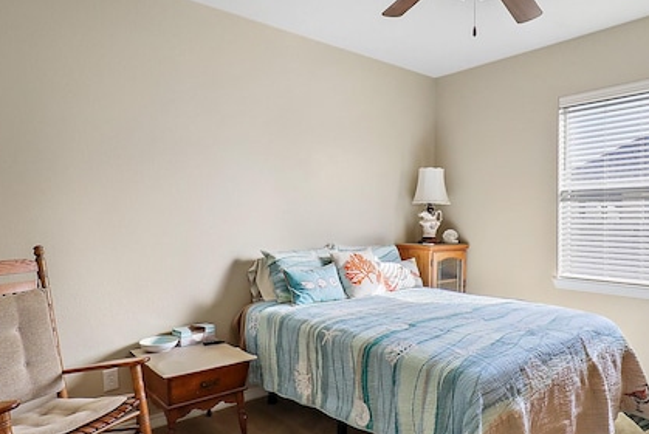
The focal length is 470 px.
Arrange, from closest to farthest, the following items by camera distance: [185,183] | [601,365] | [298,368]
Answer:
[601,365] < [298,368] < [185,183]

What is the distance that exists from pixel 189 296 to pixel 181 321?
158 millimetres

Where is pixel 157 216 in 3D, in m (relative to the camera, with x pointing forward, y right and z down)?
(2.94, -0.99, 0.00)

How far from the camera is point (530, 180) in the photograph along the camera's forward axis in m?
3.62

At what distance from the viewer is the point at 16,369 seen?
2.20 m

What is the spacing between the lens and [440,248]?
389 cm

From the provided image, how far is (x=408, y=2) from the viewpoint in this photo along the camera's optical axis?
7.41 ft

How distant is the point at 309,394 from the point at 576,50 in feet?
9.93

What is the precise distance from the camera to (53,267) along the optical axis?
2619mm

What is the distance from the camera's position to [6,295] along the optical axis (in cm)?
228

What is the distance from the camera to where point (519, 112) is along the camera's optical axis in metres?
3.70

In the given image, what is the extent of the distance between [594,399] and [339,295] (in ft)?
5.24

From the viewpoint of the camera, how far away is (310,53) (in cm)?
361

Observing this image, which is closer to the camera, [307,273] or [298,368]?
[298,368]

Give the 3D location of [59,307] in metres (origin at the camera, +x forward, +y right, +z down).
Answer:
(2.63, -1.38, 0.48)

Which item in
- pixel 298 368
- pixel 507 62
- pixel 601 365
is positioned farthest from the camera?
pixel 507 62

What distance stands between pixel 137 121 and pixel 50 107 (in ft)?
1.39

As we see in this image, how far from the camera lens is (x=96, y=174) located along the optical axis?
2.75 m

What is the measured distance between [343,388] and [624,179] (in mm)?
2423

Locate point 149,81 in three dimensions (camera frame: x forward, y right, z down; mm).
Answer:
(2927, -1018, -798)

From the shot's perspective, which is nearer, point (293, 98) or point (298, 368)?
point (298, 368)

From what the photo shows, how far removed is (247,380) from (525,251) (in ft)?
7.76

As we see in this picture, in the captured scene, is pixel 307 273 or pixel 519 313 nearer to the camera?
pixel 519 313
